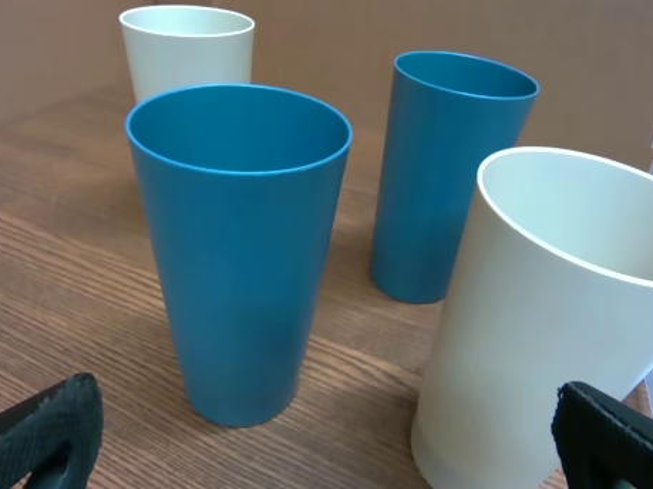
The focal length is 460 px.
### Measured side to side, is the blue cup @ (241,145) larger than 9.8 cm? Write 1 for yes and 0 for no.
0

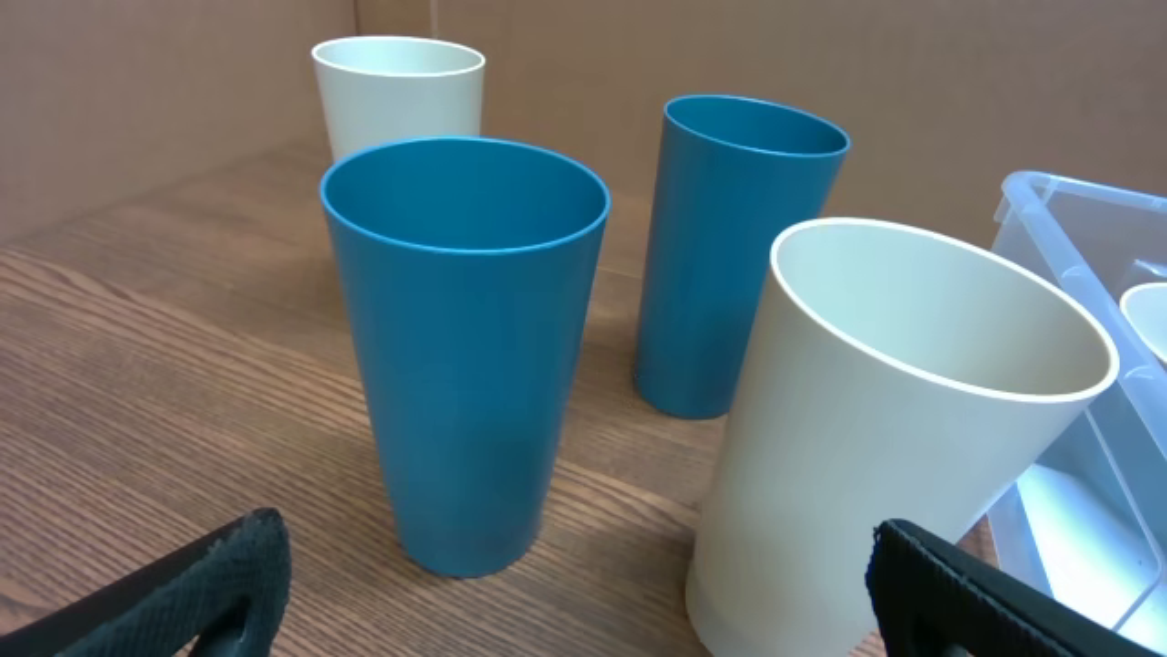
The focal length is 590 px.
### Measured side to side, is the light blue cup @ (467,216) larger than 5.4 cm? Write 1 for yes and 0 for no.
1

